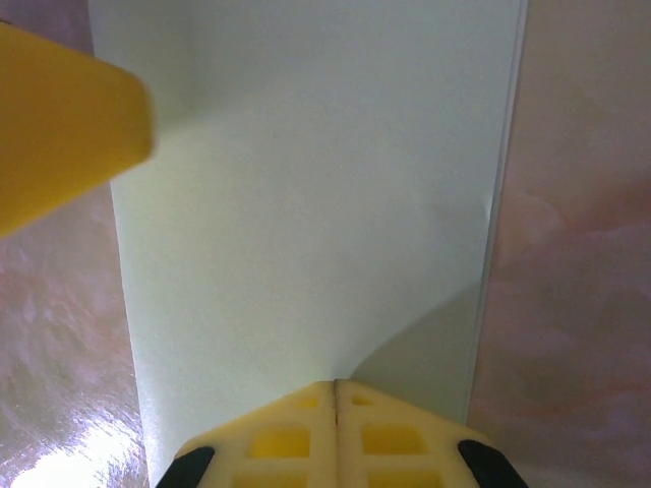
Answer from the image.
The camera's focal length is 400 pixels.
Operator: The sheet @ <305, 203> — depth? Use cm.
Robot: 8.7cm.
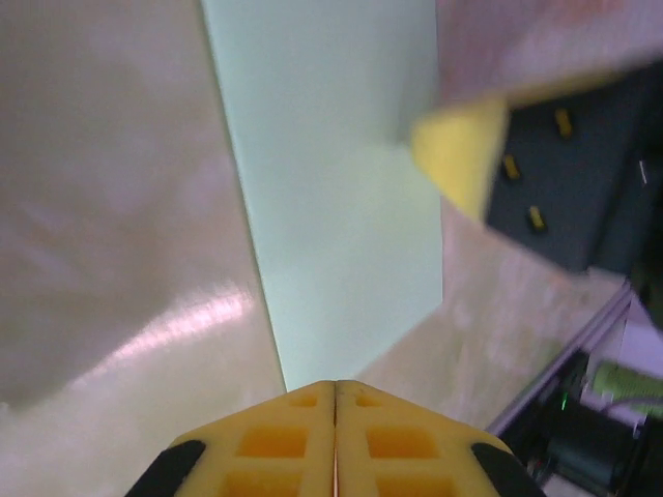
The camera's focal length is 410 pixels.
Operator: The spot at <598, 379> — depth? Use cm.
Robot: 51.1cm.
